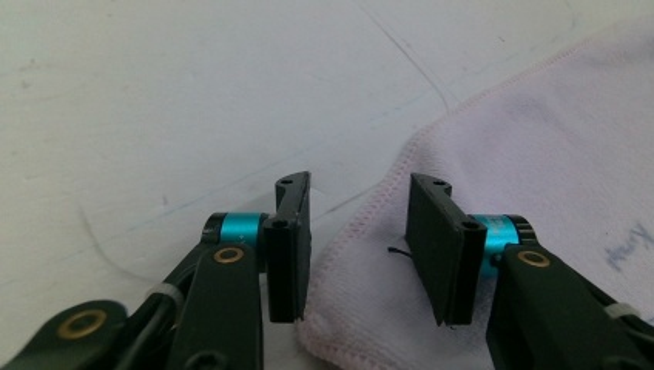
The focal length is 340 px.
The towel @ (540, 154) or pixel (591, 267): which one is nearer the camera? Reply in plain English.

Comparing the towel @ (540, 154) and pixel (591, 267), the smaller distance from the camera belongs to pixel (591, 267).

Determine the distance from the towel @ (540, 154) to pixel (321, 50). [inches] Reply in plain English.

In the real scene, the towel @ (540, 154) and pixel (321, 50) are separated by 4.2 in, point to point.

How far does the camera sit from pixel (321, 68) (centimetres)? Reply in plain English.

Along the camera's viewing axis, pixel (321, 68) is 14.8 cm out.

